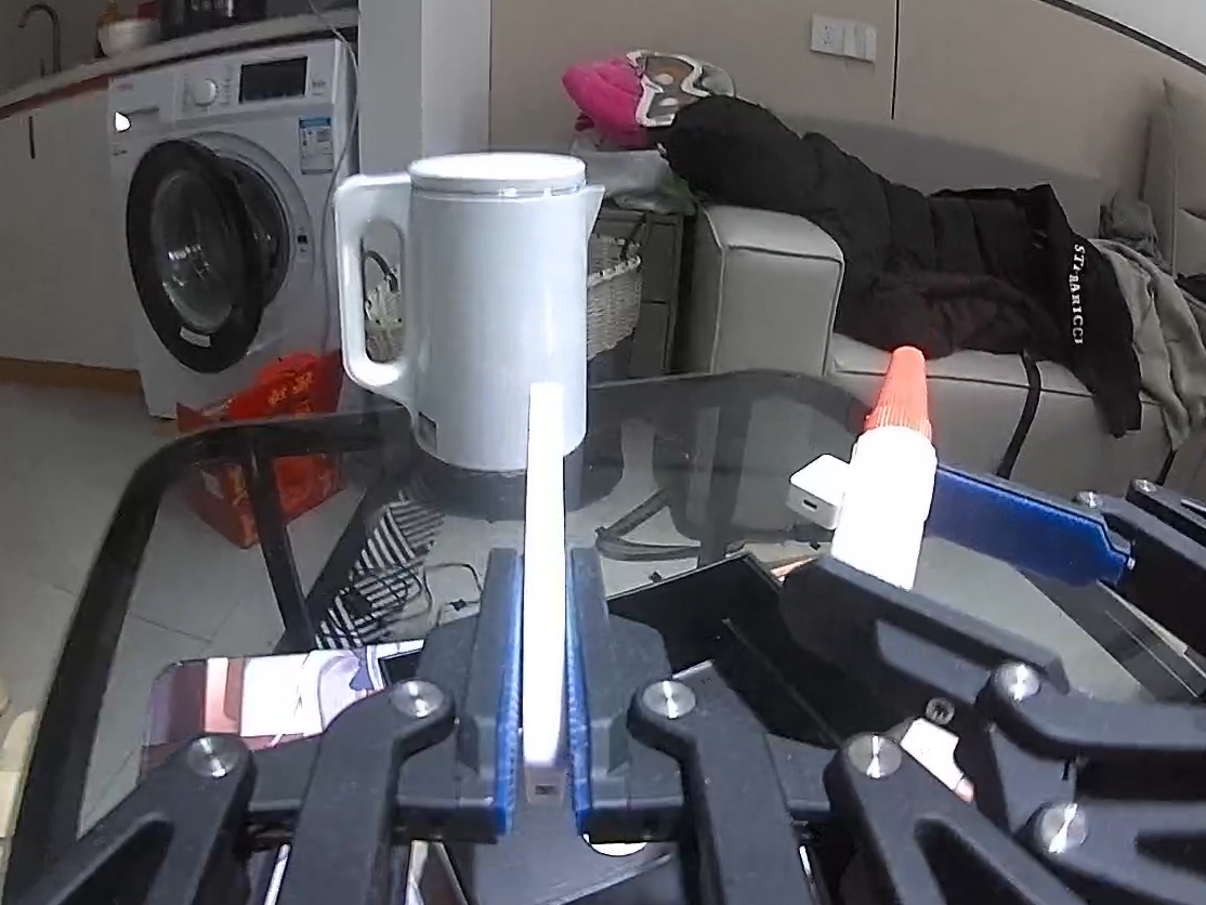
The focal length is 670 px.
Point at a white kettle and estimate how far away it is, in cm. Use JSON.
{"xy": [497, 230], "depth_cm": 43.3}
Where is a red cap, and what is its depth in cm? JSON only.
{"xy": [901, 405], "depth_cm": 13.9}
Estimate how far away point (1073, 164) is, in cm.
131.7
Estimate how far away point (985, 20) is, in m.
1.24
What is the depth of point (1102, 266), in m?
0.91
